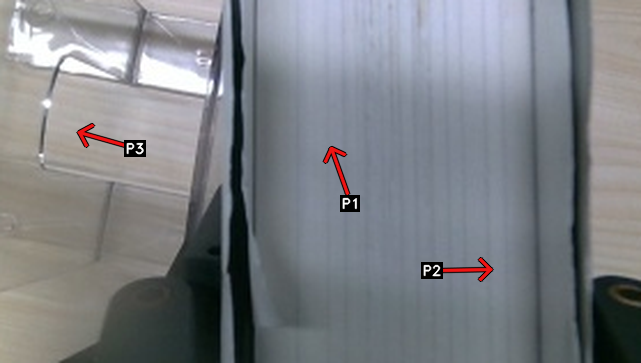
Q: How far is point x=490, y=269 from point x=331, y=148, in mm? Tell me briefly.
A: Roughly 27 mm in a straight line.
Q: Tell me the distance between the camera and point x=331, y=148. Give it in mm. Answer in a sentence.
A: It's about 67 mm away.
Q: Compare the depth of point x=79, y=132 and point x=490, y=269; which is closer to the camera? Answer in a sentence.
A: Point x=490, y=269 is nearer.
